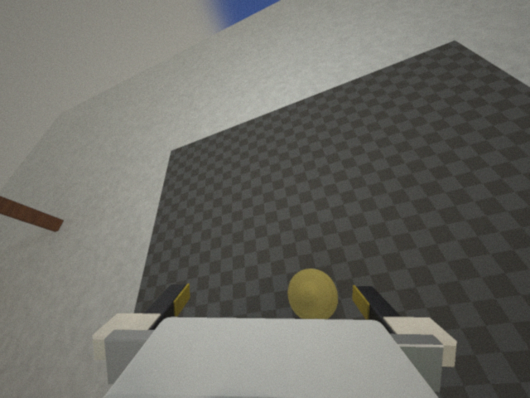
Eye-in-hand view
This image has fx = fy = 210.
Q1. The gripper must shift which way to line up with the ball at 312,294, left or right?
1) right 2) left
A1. 1)

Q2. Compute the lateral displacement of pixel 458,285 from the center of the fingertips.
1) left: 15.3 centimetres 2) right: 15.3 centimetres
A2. 2)

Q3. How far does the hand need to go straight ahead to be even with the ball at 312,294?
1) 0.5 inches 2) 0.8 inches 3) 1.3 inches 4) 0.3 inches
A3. 3)

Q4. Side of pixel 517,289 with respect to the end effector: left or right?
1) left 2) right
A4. 2)

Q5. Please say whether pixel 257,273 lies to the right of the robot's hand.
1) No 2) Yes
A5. 1)

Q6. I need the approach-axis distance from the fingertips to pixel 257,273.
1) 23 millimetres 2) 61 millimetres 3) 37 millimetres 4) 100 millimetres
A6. 4)

